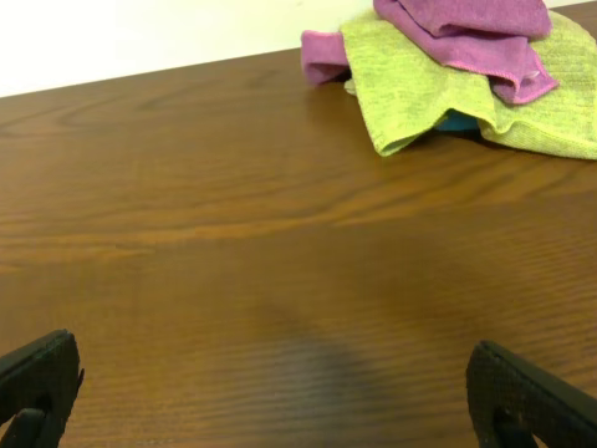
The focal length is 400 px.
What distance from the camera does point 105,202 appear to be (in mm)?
353

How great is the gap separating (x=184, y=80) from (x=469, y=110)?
1.203 feet

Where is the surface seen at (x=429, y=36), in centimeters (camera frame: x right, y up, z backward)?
(11.8, 16.9, -37.0)

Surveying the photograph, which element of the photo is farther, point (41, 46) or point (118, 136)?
point (41, 46)

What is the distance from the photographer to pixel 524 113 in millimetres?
357

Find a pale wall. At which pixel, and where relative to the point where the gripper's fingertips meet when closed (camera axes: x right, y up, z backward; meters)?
(64,50), offset (-0.321, 0.277, -0.442)

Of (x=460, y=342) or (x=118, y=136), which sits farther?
(x=118, y=136)

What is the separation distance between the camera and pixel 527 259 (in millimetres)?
269

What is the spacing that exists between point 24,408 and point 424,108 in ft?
1.09

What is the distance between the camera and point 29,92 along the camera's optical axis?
1.831ft

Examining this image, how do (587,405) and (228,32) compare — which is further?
(228,32)

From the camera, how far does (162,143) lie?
0.41 metres

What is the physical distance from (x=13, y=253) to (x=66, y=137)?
0.594 feet

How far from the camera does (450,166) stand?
0.34 meters

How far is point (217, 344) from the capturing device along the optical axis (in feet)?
0.80

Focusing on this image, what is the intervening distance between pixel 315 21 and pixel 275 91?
153 millimetres

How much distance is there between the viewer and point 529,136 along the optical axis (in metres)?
0.33

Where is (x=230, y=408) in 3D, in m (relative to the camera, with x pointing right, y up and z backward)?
(-0.037, -0.100, -0.215)
